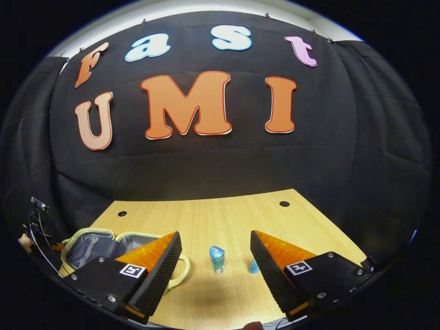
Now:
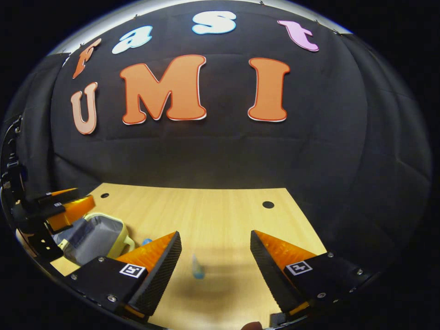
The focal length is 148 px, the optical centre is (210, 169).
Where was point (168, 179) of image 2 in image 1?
[191, 190]
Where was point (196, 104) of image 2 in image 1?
[222, 120]
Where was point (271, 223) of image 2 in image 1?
[294, 219]
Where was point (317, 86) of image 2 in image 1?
[316, 99]
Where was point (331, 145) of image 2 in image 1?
[328, 148]
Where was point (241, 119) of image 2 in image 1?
[258, 132]
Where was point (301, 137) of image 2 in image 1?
[305, 144]
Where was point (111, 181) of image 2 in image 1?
[124, 198]
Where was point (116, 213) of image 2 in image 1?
[144, 230]
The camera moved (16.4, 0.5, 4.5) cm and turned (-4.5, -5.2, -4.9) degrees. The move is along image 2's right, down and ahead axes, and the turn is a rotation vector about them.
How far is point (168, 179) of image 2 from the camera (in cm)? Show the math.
In image 1: (191, 190)
Lens distortion: small
Corrected for the turn = (191, 190) rotated by (4.5, 5.2, 4.9) degrees = (203, 177)
Shift in x = 203 - 168 = 35 px
Pixels from centre = 203 - 210 = -7 px
Depth = (focal length * move right - pixels from centre * move ahead) / shift = (148 * 16.4 - (-7) * 4.5) / 35 = (2427.2 - (-31.5)) / 35 = 2458.7 / 35 = 70.2 cm
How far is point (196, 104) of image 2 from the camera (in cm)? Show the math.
In image 1: (222, 120)
Lens distortion: too large to triangulate
Depth ~ 49.0 cm
